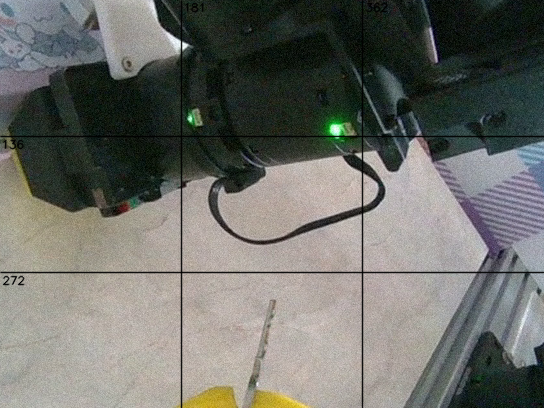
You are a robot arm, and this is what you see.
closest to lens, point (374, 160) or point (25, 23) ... Point (25, 23)
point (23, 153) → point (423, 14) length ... 19.1 cm
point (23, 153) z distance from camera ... 24.5 cm
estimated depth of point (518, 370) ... 46.9 cm
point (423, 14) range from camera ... 16.7 cm
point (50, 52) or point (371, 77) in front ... Point (371, 77)
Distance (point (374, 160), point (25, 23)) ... 41.7 cm
